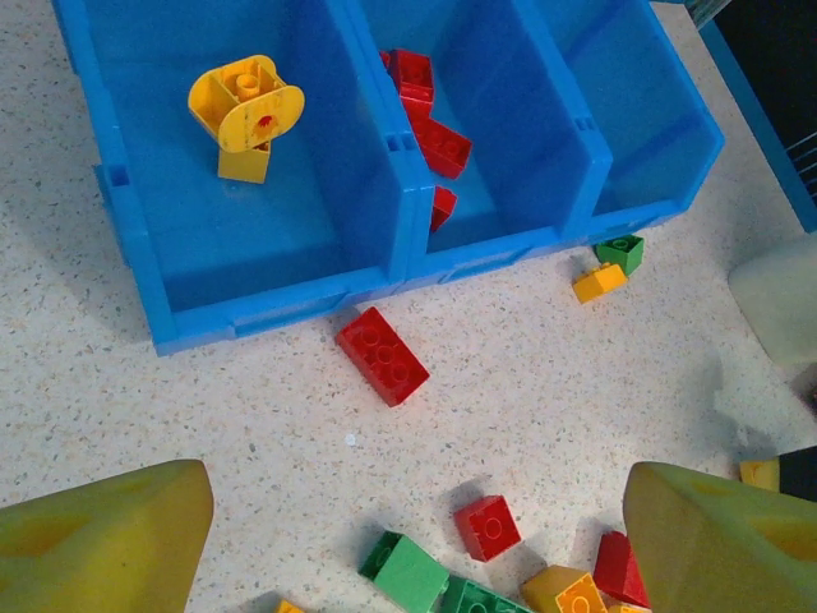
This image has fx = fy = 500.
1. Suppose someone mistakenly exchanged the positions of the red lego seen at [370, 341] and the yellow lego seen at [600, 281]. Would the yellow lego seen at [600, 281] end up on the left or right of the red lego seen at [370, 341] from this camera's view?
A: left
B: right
A
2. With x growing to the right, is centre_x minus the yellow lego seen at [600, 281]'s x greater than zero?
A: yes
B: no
B
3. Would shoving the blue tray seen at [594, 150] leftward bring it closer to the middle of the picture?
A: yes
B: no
A
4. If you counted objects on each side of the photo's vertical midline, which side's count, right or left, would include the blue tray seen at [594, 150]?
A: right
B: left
A
